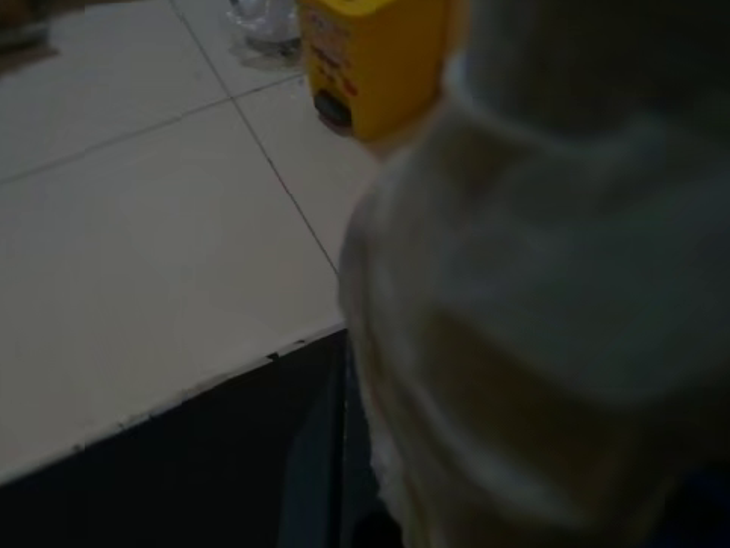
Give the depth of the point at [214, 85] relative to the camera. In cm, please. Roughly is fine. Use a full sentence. The camera sees the point at [214, 85] at a depth of 111 cm.
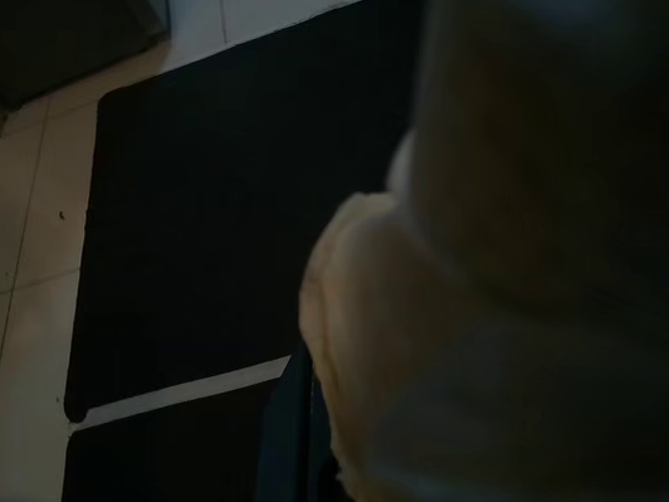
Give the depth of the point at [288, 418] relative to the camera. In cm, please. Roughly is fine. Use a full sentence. The camera sees the point at [288, 418] at a depth of 7 cm.
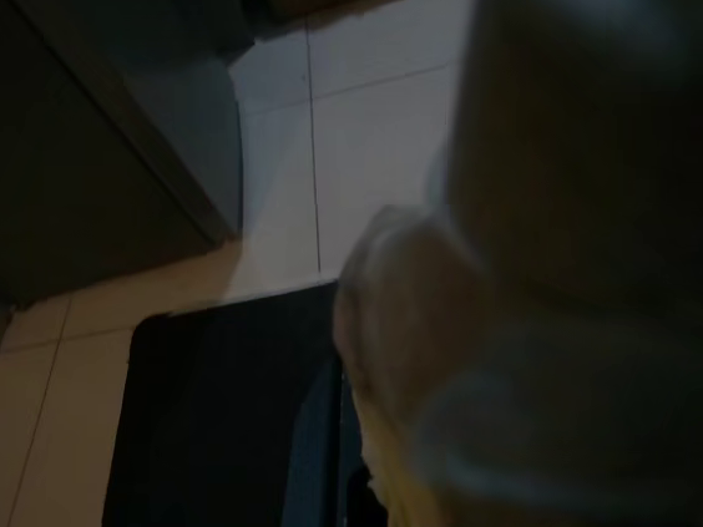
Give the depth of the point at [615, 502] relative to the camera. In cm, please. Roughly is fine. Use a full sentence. The camera sees the point at [615, 502] at a depth of 6 cm.
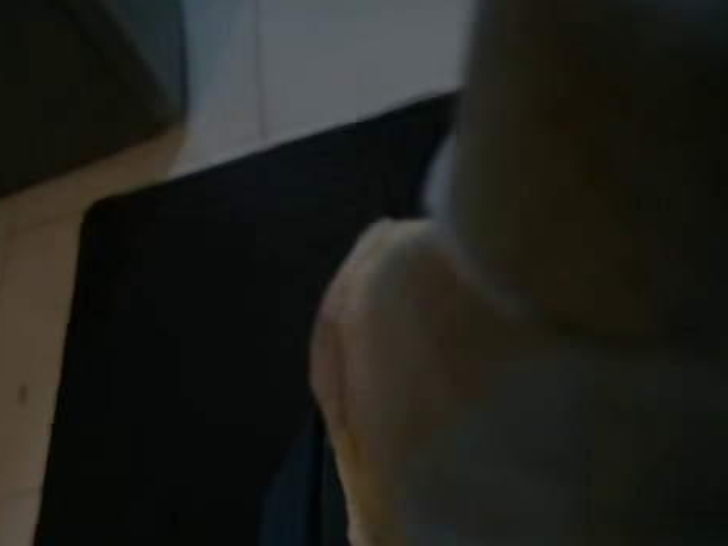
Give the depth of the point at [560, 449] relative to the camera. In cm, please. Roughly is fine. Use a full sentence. The camera sees the point at [560, 449] at a depth of 7 cm.
